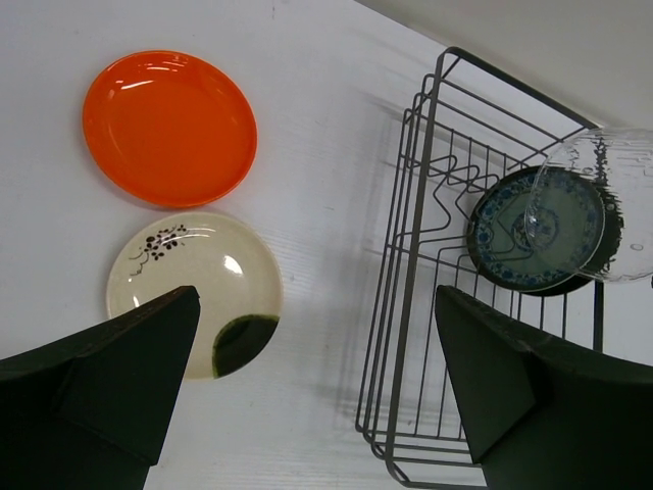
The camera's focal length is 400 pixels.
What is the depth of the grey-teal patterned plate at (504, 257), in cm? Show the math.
Physical size: about 14.3 cm
Opposite edges: (473, 215), (598, 244)
Apparent size = sqrt((598 - 473)^2 + (244 - 215)^2) = 128 px
Distance from the camera = focal length * physical size / apparent size = 400 * 14.3 / 128 = 44.7 cm
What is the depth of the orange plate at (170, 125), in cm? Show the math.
Physical size: about 14.9 cm
Opposite edges: (115, 182), (224, 73)
Apparent size = sqrt((224 - 115)^2 + (182 - 73)^2) = 154 px
Distance from the camera = focal length * physical size / apparent size = 400 * 14.9 / 154 = 38.7 cm
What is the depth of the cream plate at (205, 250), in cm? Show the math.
Physical size: about 15.1 cm
Opposite edges: (135, 237), (267, 341)
Apparent size = sqrt((267 - 135)^2 + (341 - 237)^2) = 168 px
Distance from the camera = focal length * physical size / apparent size = 400 * 15.1 / 168 = 36.0 cm
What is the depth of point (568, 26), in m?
0.496
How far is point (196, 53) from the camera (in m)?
0.400
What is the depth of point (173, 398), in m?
0.129
